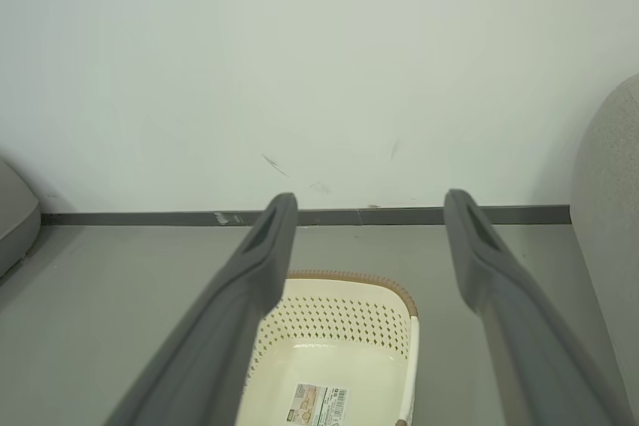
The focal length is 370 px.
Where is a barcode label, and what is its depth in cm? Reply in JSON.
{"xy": [315, 412], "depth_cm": 51.5}
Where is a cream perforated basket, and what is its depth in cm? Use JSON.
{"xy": [336, 345], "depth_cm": 58.2}
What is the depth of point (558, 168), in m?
0.605
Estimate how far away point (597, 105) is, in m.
0.527
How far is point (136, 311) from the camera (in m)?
0.740
